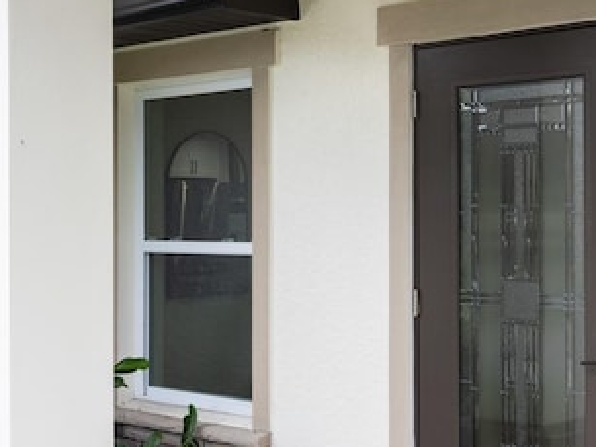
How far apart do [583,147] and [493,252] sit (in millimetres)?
600

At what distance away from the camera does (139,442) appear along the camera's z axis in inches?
251

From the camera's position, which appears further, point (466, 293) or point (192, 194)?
point (192, 194)

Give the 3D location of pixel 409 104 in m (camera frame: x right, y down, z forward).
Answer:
(0.49, -0.52, 5.28)

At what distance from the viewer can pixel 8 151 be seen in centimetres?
407

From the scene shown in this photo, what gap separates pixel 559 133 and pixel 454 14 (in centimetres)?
70

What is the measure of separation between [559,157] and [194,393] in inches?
100

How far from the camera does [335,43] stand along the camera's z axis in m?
5.58

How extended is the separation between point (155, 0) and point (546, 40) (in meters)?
1.77

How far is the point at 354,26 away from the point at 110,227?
173 centimetres

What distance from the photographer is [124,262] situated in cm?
666

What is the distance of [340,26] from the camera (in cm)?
555

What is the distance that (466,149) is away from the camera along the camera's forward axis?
513 cm

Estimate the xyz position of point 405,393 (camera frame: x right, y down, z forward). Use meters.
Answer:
(0.47, 0.75, 5.28)

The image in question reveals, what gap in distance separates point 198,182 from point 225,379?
1056 mm

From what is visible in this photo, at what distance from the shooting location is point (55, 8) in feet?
13.8

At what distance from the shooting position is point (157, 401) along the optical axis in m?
6.54

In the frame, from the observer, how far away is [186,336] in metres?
6.46

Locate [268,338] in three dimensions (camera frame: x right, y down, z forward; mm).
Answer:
(-143, 562, 5853)

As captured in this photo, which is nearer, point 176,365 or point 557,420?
point 557,420

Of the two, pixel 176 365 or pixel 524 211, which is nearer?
pixel 524 211
